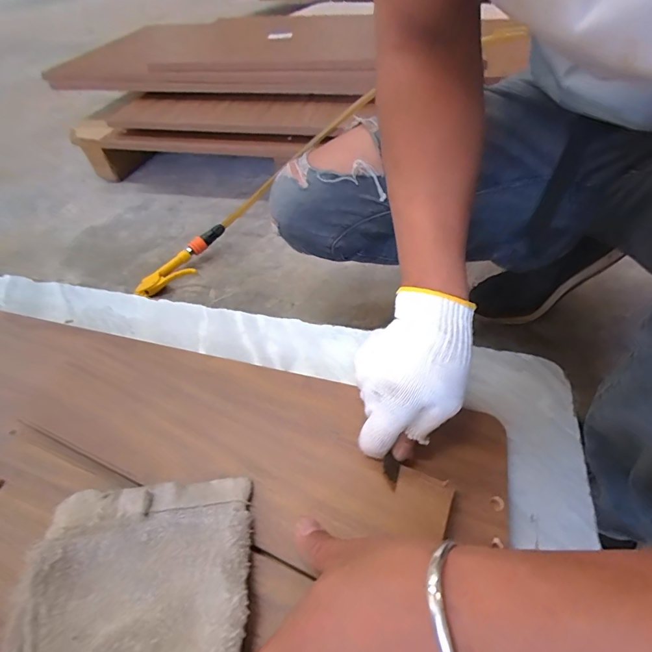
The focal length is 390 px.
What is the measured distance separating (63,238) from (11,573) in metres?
0.714

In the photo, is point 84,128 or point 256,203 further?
point 84,128

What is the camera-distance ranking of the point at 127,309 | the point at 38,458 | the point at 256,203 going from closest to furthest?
1. the point at 38,458
2. the point at 127,309
3. the point at 256,203

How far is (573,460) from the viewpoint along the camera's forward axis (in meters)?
0.348

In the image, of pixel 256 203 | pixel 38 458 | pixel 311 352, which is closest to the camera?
pixel 38 458

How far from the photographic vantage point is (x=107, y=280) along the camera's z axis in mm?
721

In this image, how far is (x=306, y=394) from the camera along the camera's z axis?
1.276ft

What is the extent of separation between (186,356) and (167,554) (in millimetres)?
211

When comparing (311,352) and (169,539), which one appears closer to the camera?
(169,539)

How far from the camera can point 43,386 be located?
15.77 inches

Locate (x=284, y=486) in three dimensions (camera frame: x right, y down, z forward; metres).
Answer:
(-0.033, 0.127, 0.309)

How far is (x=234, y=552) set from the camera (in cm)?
26.3

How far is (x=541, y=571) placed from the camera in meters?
0.182

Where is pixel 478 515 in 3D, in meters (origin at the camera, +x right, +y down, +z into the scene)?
(0.121, 0.149, 0.307)

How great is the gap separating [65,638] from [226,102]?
0.911 meters

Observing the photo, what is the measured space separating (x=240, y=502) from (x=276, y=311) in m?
0.390

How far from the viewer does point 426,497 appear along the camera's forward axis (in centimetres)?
29.9

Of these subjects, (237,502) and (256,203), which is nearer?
(237,502)

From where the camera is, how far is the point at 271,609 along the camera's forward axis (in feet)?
0.837

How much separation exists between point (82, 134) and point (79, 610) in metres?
0.974

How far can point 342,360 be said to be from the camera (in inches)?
16.89

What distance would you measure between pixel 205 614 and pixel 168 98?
0.950 meters

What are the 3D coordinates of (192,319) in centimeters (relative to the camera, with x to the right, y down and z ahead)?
(-16.6, -0.8, 48.4)
